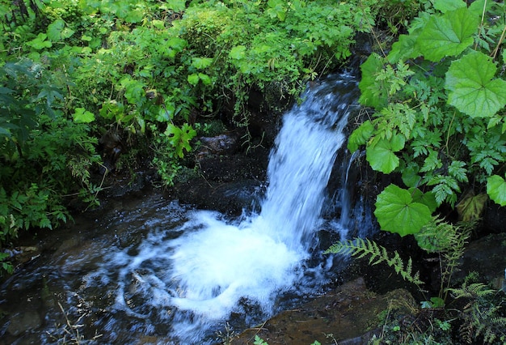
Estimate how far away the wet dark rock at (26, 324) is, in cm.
334.6
